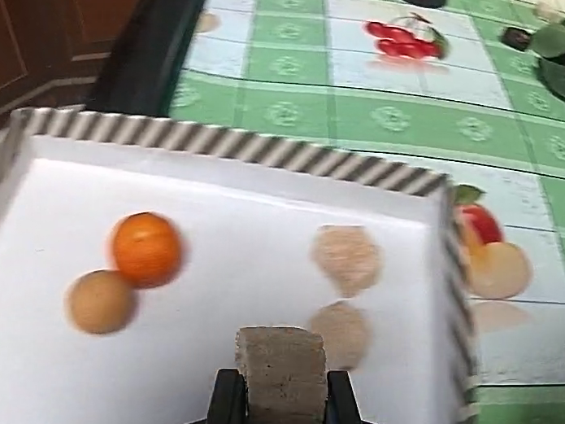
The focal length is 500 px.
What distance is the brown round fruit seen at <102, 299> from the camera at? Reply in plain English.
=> The distance from the camera to the brown round fruit seen at <102, 299> is 194 millimetres.
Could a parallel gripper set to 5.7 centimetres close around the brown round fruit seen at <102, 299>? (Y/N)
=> Y
